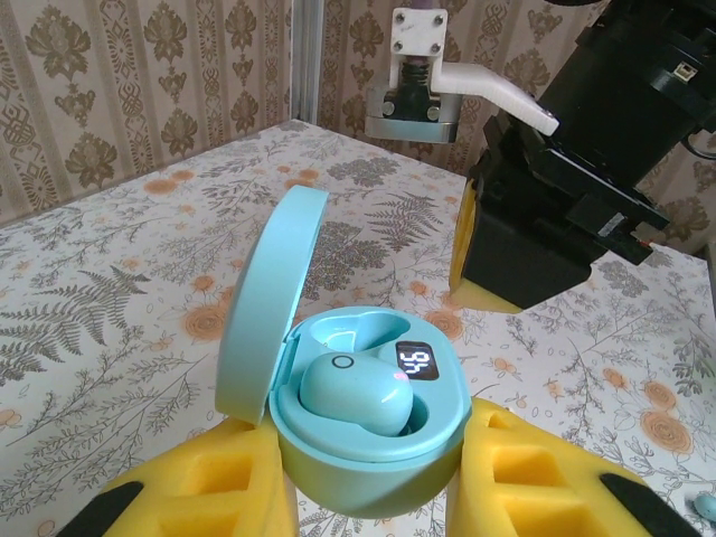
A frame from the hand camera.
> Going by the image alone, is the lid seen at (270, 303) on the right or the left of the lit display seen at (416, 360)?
left
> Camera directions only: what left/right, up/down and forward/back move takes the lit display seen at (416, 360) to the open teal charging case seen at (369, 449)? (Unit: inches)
left: 0.4, down: 0.4 and back: 0.9
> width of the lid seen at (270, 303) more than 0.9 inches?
No.
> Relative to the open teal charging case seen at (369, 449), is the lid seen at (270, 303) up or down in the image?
up
